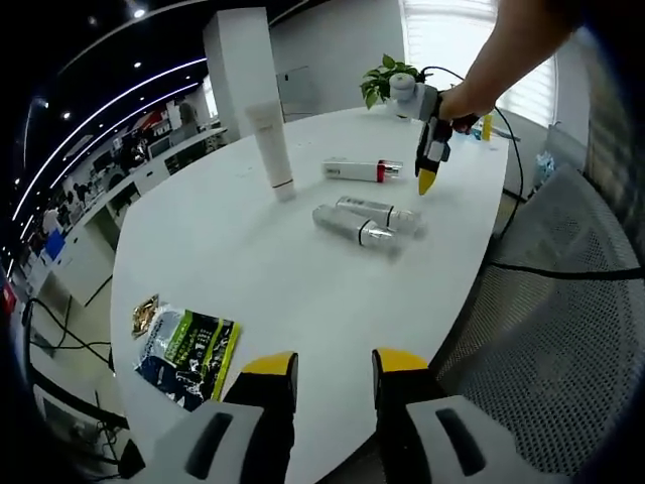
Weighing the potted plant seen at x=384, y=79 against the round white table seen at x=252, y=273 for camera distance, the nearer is the round white table.
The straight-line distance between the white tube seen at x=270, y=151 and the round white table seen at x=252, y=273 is 20.0 cm.
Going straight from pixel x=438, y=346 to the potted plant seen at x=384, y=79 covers 111.2 cm.
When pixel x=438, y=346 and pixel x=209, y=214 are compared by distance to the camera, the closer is pixel x=438, y=346.
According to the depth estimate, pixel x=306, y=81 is 236.1 cm from the camera.
